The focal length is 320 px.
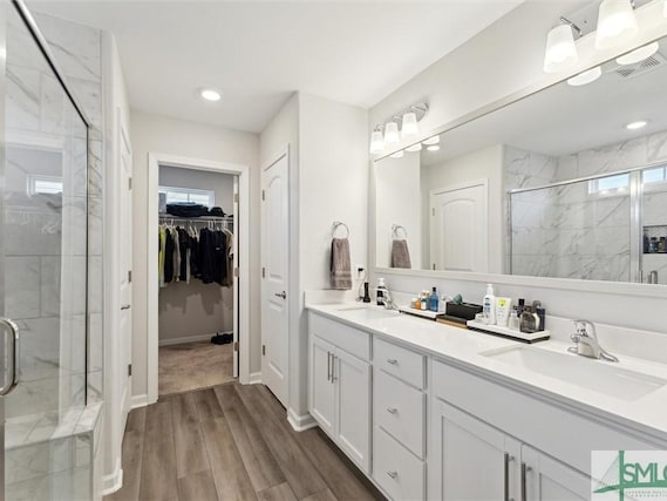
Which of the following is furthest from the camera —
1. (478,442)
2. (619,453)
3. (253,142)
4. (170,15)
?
(253,142)

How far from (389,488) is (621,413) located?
45.0 inches

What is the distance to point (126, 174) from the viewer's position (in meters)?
2.33

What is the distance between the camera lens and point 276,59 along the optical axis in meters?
2.00

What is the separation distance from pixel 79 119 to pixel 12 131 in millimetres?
632

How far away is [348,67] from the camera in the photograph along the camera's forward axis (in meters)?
2.08

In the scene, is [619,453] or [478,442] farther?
[478,442]

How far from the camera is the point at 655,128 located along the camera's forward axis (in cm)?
114

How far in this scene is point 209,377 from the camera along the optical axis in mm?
3255

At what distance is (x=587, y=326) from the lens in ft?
4.08

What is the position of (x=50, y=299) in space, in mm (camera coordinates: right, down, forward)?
(-1345, 234, 1523)

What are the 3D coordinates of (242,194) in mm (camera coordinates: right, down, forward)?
(-905, -558, 3154)

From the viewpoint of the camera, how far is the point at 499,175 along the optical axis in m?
1.67

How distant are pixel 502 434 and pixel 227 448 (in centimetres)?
177

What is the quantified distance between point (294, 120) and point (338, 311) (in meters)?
1.47

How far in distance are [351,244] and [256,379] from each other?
1699mm

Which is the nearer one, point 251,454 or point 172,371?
point 251,454

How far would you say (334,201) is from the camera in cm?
248

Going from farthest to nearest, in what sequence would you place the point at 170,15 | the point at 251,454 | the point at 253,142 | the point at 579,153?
the point at 253,142 > the point at 251,454 > the point at 170,15 > the point at 579,153

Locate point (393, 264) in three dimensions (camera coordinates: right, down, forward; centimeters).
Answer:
(46, 11, 241)

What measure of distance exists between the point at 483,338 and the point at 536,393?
59cm

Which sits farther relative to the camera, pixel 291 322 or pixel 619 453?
pixel 291 322

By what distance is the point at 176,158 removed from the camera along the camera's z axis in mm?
2815
